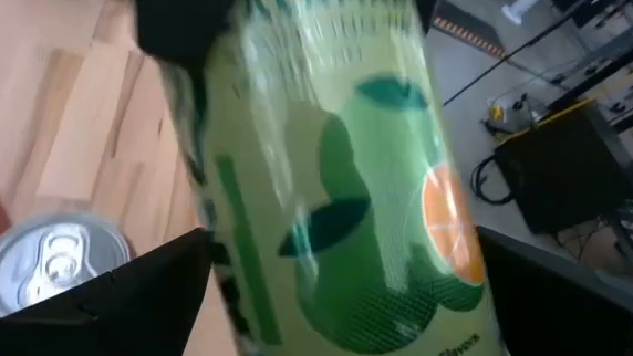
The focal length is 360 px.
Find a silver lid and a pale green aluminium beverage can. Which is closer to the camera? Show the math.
Silver lid: at (53, 252), depth ≈ 15.8 cm
Pale green aluminium beverage can: at (351, 270), depth ≈ 7.0 cm
Depths: 7.0 < 15.8
Closer to the camera: pale green aluminium beverage can
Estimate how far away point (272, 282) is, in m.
0.07
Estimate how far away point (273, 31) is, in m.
0.07
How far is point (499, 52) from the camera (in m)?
3.25
